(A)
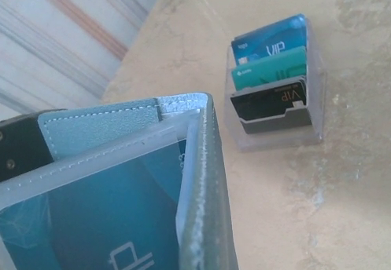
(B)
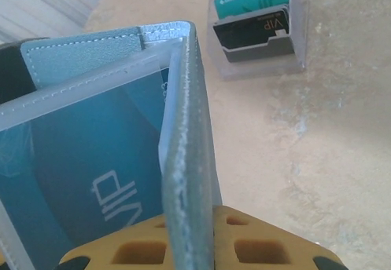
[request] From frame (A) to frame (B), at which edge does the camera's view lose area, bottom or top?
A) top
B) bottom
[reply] A) top
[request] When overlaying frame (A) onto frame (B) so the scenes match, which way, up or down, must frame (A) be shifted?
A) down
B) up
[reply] B) up
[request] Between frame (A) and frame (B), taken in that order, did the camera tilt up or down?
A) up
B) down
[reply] B) down
